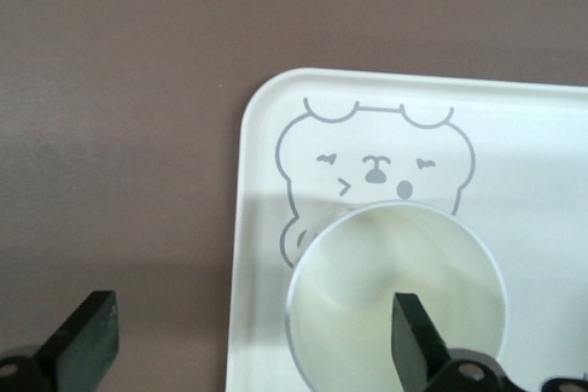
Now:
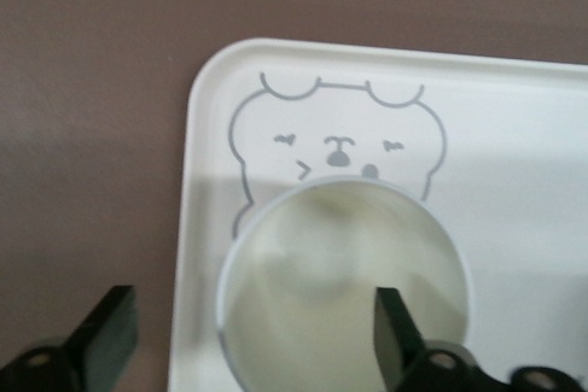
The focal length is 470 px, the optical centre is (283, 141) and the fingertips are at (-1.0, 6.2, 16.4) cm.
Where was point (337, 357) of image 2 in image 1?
[381, 358]
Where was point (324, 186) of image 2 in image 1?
[363, 202]
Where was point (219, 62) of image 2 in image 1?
[268, 89]
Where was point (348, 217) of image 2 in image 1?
[386, 230]
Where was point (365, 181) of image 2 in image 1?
[400, 197]
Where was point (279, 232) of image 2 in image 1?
[323, 244]
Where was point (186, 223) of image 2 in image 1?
[239, 236]
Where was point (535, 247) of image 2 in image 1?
[559, 257]
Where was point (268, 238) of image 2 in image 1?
[314, 250]
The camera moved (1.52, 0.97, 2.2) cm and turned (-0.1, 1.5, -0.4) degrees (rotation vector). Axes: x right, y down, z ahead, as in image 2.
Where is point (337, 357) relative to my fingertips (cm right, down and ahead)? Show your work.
In image 1: (381, 358)
Lens distortion: small
With the camera's turn undone = (381, 358) rotated by (0.1, -1.5, 0.4) degrees = (367, 357)
Parallax in x = 367 − 337 = 30 px
Pixels from centre = 367 − 283 = 84 px
Depth = (focal length × move right − pixels from centre × move ahead) / parallax = (470 × 1.52 − 84 × 2.2) / 30 = (714.4 − 184.8) / 30 = 529.6 / 30 = 17.7 cm
Right of the camera = (x − centre x) × depth / focal length = (337 − 283) × 17.7 / 470 = 2.0 cm
Down from the camera = (y − centre y) × depth / focal length = (357 − 141) × 17.7 / 470 = 8.1 cm
From the fingertips = (right, down, depth) − fingertips = (2.0, 8.1, 17.7) − (-1.0, 6.2, 16.4) = (3.0, 1.9, 1.3) cm
Would closing now pinch that exact spot? no
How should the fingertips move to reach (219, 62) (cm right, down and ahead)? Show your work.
In image 1: (268, 89)
Lens distortion: small
With the camera's turn undone = (268, 89) rotated by (0.1, -1.5, 0.4) degrees = (256, 88)
Parallax in x = 256 − 219 = 37 px
Pixels from centre = 256 − 283 = -27 px
Depth = (focal length × move right − pixels from centre × move ahead) / parallax = (470 × 1.52 − (-27) × 2.2) / 37 = (714.4 − (-59.4)) / 37 = 773.8 / 37 = 20.9 cm
Right of the camera = (x − centre x) × depth / focal length = (219 − 283) × 20.9 / 470 = -2.8 cm
Down from the camera = (y − centre y) × depth / focal length = (62 − 141) × 20.9 / 470 = -3.5 cm
From the fingertips = (right, down, depth) − fingertips = (-2.8, -3.5, 20.9) − (-1.0, 6.2, 16.4) = (-1.8, -9.7, 4.5) cm
Would closing now pinch that exact spot? no
